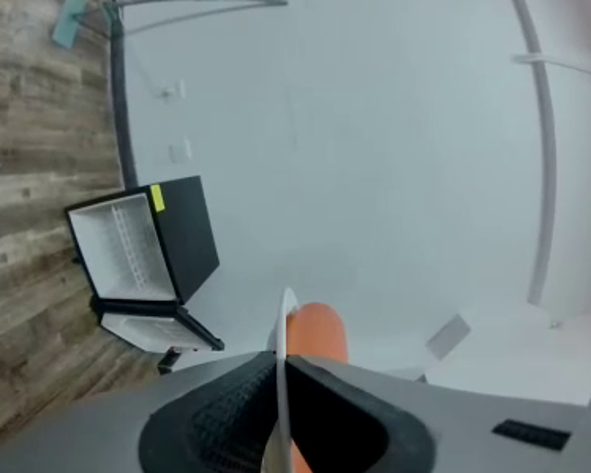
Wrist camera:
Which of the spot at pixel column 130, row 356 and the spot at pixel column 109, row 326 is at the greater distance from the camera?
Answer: the spot at pixel column 130, row 356
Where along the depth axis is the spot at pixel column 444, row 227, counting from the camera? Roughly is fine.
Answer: 96 cm
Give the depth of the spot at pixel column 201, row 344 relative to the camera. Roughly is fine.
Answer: 92 cm
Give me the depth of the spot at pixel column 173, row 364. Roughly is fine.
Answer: 114 cm
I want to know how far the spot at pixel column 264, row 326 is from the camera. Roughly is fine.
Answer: 117 cm
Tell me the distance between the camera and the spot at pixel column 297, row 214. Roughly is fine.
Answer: 101 cm
